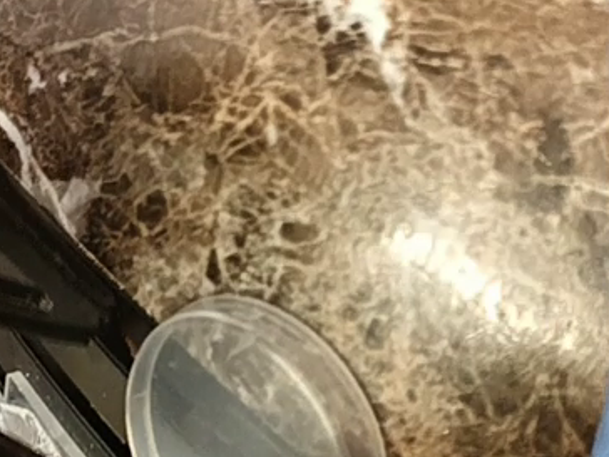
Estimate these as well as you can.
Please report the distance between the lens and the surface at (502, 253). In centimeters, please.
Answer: About 8.1 centimeters.
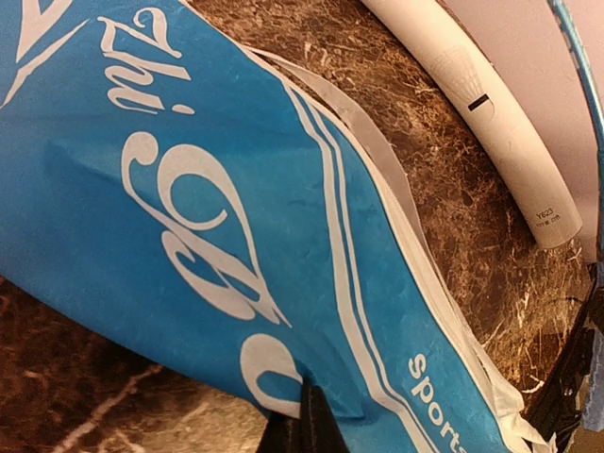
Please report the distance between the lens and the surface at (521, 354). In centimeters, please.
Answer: About 25.8 centimeters.
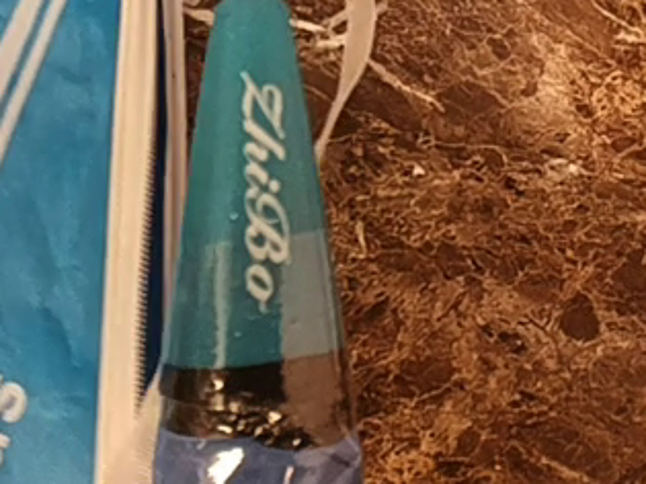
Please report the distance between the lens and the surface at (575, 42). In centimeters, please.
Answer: About 26.6 centimeters.
